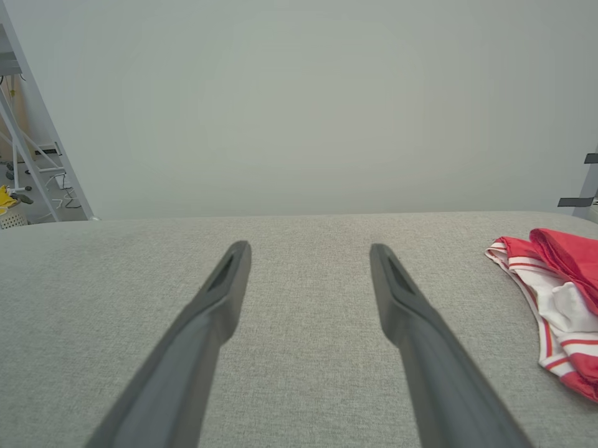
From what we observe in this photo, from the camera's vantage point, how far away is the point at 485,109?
1.827 ft

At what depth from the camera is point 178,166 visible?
0.73 meters

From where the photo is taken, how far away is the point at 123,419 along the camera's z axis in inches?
2.11

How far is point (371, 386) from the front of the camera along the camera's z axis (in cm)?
22.0

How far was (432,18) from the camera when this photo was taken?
19.82 inches

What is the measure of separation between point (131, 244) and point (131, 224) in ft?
0.29

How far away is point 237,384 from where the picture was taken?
9.04 inches

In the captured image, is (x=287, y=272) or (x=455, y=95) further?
(x=455, y=95)

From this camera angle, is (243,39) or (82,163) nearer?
(243,39)

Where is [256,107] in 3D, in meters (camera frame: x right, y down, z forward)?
(-0.087, -0.241, 0.628)

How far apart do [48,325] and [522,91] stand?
2.520 ft

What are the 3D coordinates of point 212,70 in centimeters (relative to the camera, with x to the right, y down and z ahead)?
(-17.3, -30.9, 60.8)

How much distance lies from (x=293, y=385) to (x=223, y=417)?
53 millimetres

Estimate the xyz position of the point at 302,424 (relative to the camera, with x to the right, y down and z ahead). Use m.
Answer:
(0.002, 0.134, 0.202)

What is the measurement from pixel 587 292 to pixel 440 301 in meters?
0.11

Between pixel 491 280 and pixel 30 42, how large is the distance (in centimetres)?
97.9

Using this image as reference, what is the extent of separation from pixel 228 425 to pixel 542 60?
68.8 centimetres

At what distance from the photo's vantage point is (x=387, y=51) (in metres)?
0.54

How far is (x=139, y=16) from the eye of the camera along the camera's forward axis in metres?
0.58

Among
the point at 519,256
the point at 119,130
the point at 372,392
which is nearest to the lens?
the point at 372,392

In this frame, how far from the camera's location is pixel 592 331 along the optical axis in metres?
0.23

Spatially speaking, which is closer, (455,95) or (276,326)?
(276,326)

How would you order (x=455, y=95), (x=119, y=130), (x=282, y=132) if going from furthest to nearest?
(x=119, y=130)
(x=282, y=132)
(x=455, y=95)
